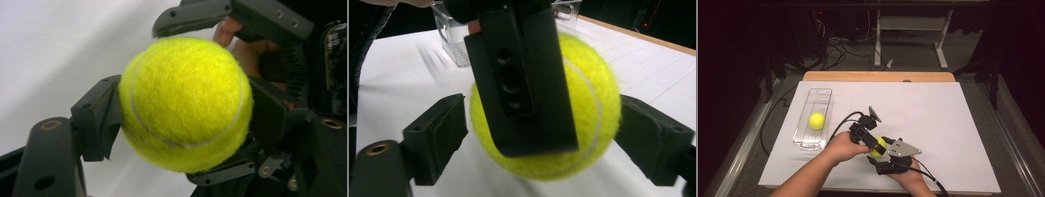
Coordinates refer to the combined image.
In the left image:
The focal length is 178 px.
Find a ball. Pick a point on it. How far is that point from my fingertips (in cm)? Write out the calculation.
Where the fingertips would meet: at (181, 90), depth ≈ 10.8 cm
Ball: at (184, 102), depth ≈ 7.1 cm
Forward = object depth - fingertip depth = 7.1 - 10.8 = -3.7 cm
Right of the fingertips ≈ 0.0 cm
Down from the fingertips ≈ 0.6 cm
Total distance = √(forward² + right² + down²) = √((-3.7)² + 0.0² + 0.6²) = 3.7 cm
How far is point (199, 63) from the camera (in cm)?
7.4
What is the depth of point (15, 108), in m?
0.12
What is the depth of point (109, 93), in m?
0.09
